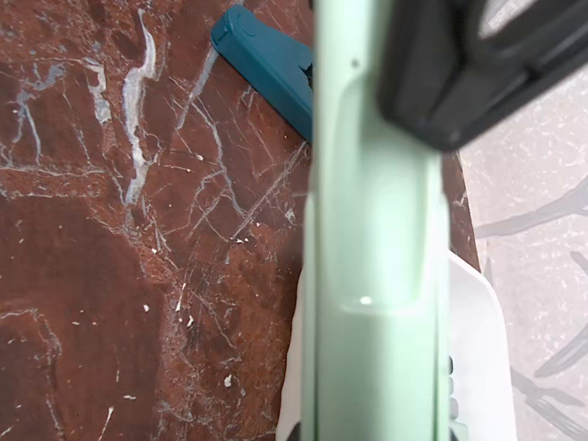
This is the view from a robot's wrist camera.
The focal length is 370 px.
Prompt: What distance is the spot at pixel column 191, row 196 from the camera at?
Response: The photo places the spot at pixel column 191, row 196 at a depth of 25.9 cm.

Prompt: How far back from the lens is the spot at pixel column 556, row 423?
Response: The distance between the camera and the spot at pixel column 556, row 423 comes out to 43.6 cm.

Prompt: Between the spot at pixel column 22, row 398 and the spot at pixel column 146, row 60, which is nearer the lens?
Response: Weighing the spot at pixel column 146, row 60 against the spot at pixel column 22, row 398 for camera distance, the nearer is the spot at pixel column 22, row 398.

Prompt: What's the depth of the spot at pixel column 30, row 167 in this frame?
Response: The distance from the camera to the spot at pixel column 30, row 167 is 21.2 cm.

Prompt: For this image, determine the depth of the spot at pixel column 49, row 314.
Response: In camera coordinates, the spot at pixel column 49, row 314 has a depth of 20.0 cm.

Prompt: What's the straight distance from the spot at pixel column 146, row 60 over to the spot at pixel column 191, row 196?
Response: Between the spot at pixel column 146, row 60 and the spot at pixel column 191, row 196, the distance is 8.7 cm.

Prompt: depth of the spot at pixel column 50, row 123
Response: The camera sees the spot at pixel column 50, row 123 at a depth of 22.2 cm.

